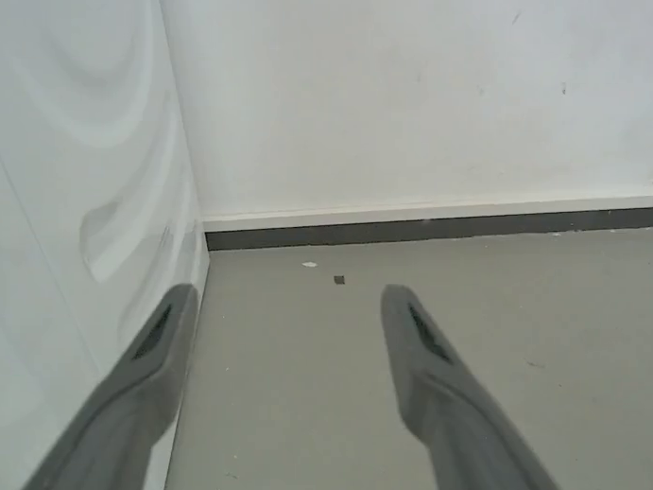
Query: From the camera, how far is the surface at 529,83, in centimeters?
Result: 71.0
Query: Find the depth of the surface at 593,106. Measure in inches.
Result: 29.1
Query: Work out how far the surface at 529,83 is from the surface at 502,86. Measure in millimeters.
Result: 39
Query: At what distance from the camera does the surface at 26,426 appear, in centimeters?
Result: 27.8
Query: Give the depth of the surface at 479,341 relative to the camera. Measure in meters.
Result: 0.661
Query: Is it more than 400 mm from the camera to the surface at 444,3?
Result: yep
